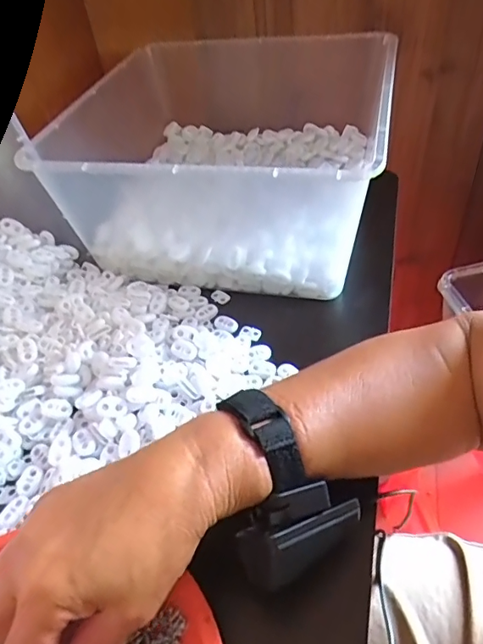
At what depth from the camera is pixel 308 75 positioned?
1.936 ft

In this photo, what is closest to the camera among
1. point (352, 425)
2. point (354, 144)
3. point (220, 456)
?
point (220, 456)

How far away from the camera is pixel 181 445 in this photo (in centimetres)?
25.5

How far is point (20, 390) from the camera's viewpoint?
0.376 meters

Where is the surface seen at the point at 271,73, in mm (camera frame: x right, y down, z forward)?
(37, -308, 598)

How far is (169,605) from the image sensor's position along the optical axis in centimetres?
26.6

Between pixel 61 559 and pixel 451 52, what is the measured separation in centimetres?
65.1

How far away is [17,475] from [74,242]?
9.04 inches

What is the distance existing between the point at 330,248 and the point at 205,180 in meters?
0.139

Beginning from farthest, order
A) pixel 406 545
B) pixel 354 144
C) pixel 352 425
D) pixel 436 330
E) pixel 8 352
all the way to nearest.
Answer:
pixel 354 144
pixel 406 545
pixel 8 352
pixel 436 330
pixel 352 425

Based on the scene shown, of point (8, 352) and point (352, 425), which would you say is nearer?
point (352, 425)

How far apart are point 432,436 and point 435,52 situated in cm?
50.6

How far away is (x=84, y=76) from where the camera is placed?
848mm

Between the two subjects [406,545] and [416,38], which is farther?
[416,38]

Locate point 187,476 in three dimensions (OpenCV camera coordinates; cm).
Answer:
(-2.7, 7.7, 24.1)

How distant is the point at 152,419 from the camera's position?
1.197ft

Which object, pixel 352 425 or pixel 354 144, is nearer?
pixel 352 425

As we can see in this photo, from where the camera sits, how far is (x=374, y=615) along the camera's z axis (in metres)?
0.388

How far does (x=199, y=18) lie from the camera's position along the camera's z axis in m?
0.541

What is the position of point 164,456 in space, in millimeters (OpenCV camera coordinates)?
(-40, 69, 249)

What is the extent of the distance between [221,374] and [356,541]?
0.514ft

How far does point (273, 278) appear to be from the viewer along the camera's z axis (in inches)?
17.14

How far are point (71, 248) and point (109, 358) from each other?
154 mm
